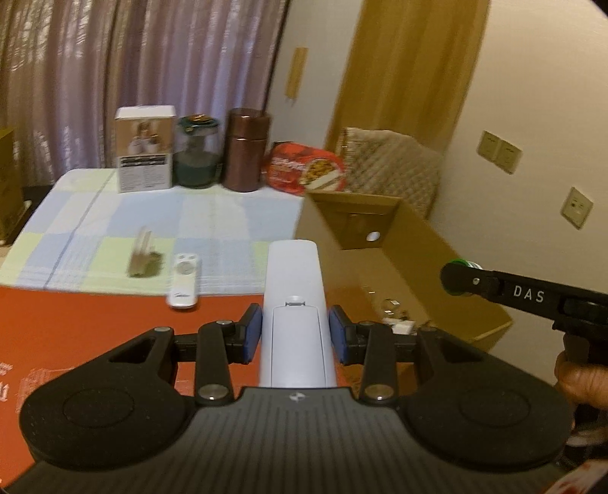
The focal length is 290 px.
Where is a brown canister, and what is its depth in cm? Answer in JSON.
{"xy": [246, 150], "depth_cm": 64.1}
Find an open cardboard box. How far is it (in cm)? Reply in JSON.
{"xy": [436, 243], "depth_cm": 45.6}
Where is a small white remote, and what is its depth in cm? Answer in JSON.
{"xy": [183, 280], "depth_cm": 40.7}
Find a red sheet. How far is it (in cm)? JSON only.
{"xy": [76, 323], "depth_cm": 29.9}
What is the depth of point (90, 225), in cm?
46.3
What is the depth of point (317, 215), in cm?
41.9
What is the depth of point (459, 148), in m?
0.894
